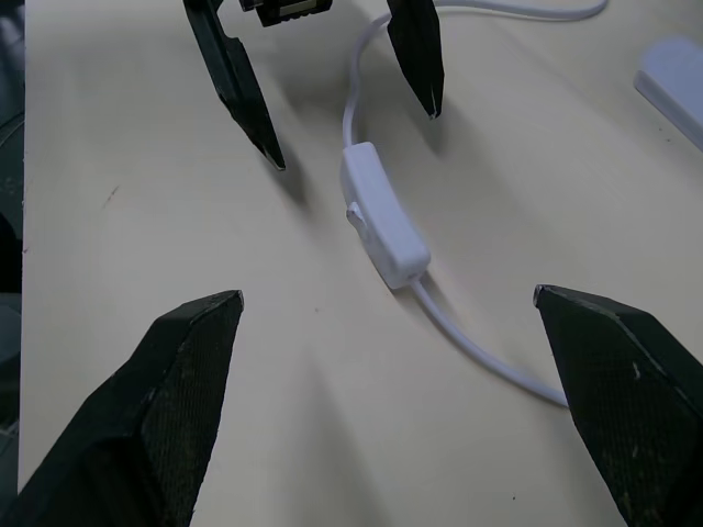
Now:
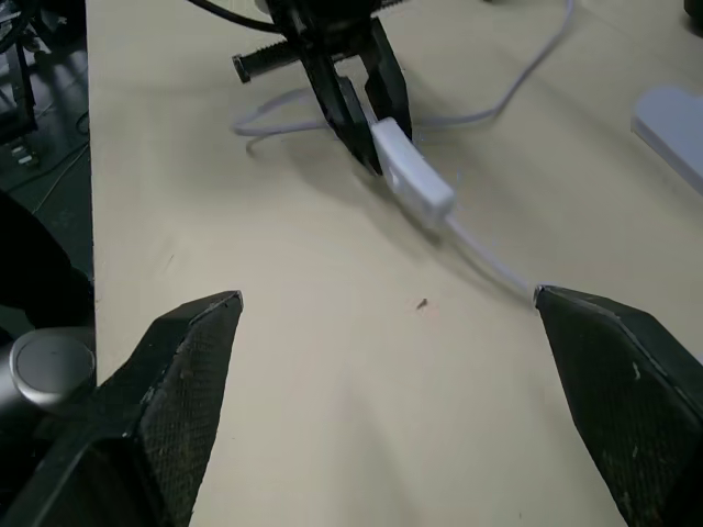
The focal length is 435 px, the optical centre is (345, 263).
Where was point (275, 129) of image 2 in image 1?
hidden
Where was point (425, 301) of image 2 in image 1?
hidden
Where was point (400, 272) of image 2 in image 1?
hidden
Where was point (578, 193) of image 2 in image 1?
[577, 158]
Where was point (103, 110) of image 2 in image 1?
[42, 44]
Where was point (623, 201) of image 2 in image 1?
[625, 168]
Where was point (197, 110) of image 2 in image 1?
[154, 49]
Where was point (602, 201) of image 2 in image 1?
[603, 167]
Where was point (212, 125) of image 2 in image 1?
[172, 67]
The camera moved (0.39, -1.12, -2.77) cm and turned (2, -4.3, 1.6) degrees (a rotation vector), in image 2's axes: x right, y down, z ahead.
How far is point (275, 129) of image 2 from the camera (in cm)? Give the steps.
Match in image 1: hidden, so can't triangulate
Depth ≈ 29.0 cm
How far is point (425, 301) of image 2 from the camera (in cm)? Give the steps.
Match in image 1: hidden, so can't triangulate
Depth ≈ 21.6 cm
